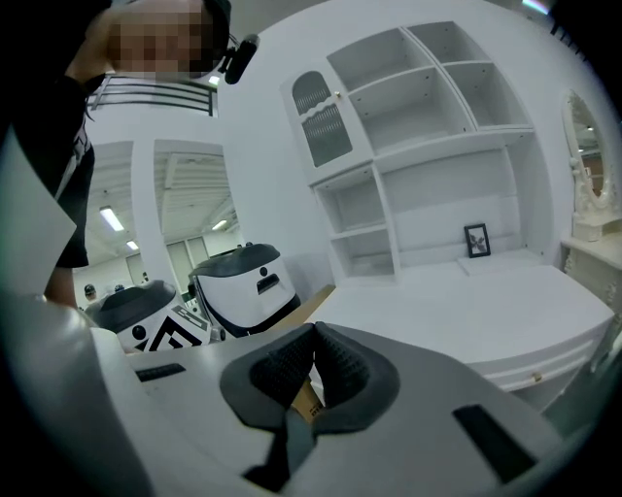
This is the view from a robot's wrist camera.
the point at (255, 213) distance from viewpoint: 140 cm
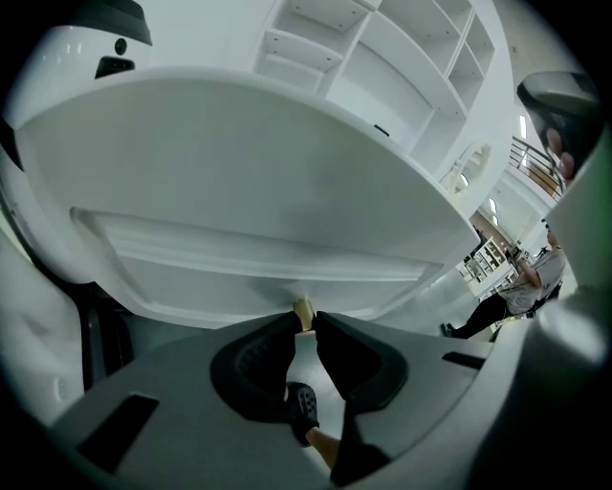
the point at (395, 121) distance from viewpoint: 64 cm
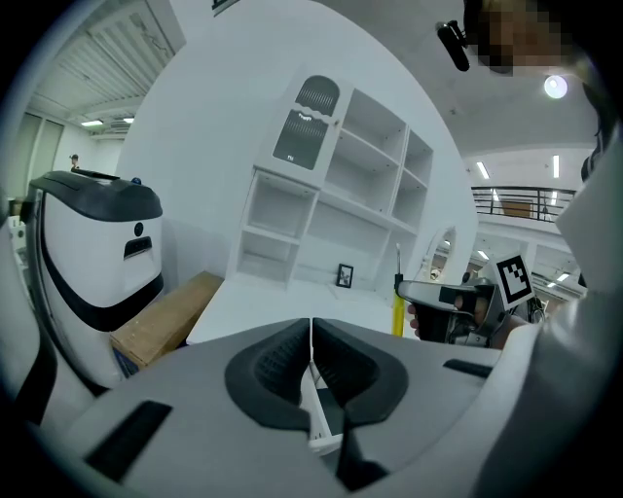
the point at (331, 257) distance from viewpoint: 103 cm
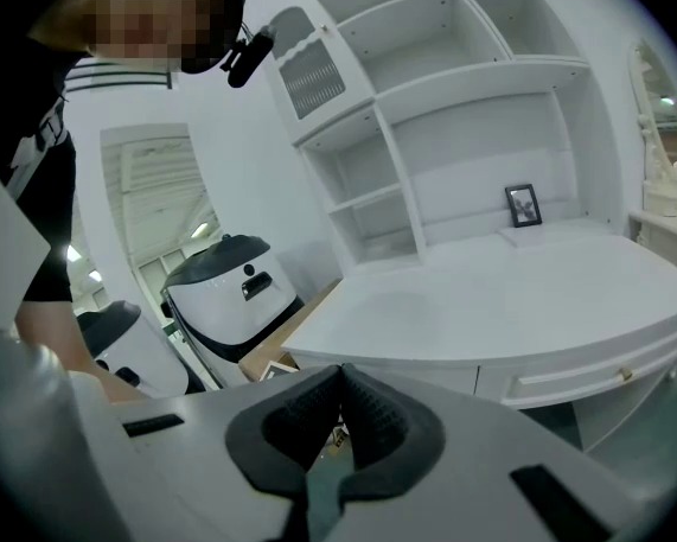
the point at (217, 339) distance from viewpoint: 65 cm
